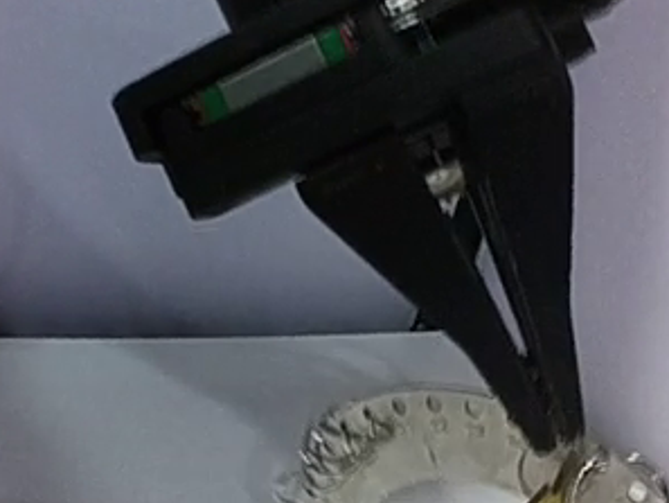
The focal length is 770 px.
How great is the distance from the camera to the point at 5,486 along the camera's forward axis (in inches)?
16.45

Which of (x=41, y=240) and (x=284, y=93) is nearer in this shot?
(x=284, y=93)

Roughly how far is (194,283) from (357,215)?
23.22 inches

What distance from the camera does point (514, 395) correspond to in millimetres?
146

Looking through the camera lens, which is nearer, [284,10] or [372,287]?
[284,10]

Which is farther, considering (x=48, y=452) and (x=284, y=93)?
(x=48, y=452)

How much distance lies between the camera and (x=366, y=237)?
13.1 centimetres

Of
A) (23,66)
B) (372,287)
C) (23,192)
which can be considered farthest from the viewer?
(372,287)

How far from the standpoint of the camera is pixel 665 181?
696 millimetres

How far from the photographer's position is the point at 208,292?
0.71 m

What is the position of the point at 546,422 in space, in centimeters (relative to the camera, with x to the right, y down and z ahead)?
(4.3, 3.5, 15.0)

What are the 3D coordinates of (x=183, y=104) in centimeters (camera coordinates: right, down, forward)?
(-2.6, -2.6, 13.1)

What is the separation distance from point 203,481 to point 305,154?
0.41 meters

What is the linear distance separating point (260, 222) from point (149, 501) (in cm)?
32.1

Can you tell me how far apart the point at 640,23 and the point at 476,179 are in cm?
69.5

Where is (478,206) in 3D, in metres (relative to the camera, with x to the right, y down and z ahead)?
(0.025, -0.008, 0.134)

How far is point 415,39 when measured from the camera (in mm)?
128

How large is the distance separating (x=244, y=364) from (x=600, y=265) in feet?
1.21

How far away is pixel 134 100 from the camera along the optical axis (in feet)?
0.43

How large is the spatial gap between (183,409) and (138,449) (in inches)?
2.57

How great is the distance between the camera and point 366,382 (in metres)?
0.69

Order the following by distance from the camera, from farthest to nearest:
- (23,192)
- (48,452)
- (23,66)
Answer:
1. (23,192)
2. (23,66)
3. (48,452)

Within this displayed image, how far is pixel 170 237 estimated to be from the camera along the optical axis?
2.193 feet
